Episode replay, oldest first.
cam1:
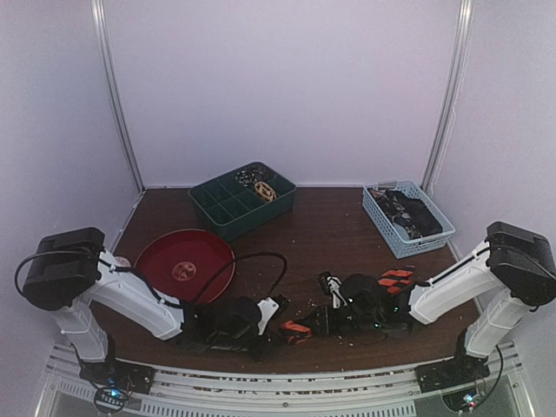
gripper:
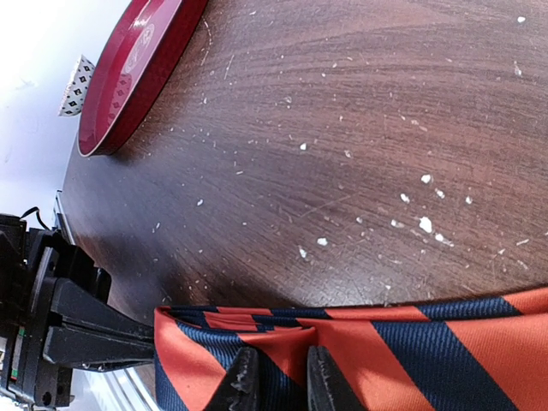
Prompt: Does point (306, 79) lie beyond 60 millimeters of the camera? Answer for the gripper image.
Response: Yes.

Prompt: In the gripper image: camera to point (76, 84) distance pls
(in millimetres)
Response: 357 millimeters.

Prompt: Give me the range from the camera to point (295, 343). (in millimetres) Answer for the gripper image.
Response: 88 millimeters.

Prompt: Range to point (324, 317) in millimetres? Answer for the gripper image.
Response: 101 millimeters.

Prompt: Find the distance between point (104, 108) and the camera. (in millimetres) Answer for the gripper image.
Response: 369 millimeters.

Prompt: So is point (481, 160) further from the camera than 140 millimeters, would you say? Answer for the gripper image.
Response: No.

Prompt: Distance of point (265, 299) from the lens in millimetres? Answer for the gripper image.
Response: 123 millimeters.

